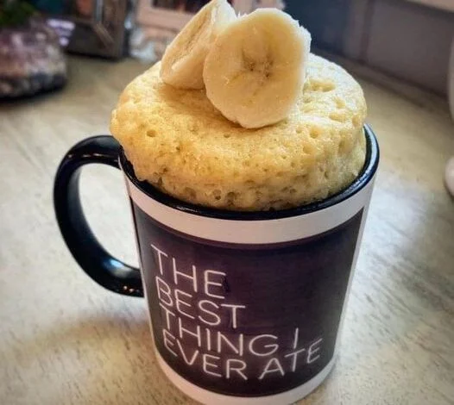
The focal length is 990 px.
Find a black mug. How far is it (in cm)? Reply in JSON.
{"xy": [228, 281], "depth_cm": 31.1}
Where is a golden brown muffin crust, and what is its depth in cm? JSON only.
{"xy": [238, 152], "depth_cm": 29.4}
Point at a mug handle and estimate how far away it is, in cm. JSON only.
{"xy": [78, 220], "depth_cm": 37.7}
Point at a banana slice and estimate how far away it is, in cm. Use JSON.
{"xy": [257, 68], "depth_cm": 30.6}
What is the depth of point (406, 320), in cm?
39.1
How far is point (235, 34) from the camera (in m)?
0.303
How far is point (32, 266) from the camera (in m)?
0.421
